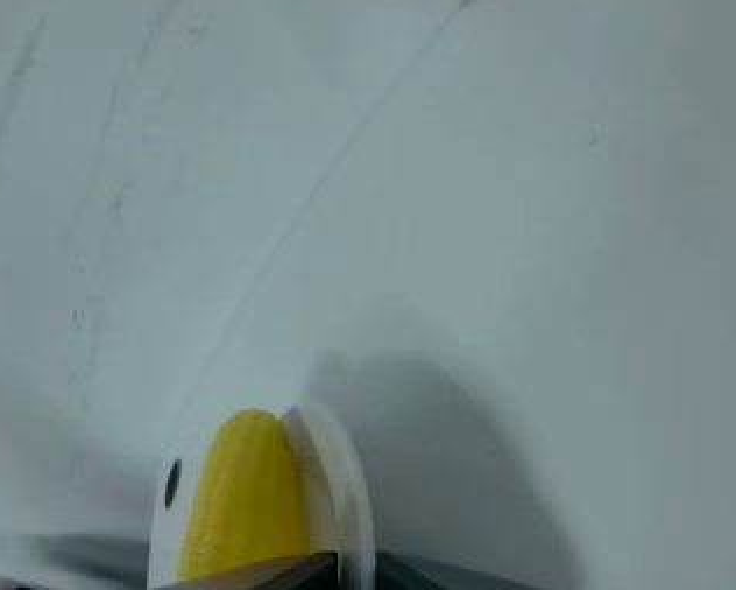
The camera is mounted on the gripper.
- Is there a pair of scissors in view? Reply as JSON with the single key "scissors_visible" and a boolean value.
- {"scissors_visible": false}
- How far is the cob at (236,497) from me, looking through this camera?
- Roughly 11.5 cm.
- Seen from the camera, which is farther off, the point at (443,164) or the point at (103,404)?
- Probably the point at (103,404).
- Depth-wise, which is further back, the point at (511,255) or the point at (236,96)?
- The point at (236,96) is further away.
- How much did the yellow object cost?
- I can't tell its price from a photo.
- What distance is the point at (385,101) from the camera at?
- Its depth is about 34.1 cm.
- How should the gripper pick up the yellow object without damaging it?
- Grip it gently around its sides and lift slowly, without squeezing hard.
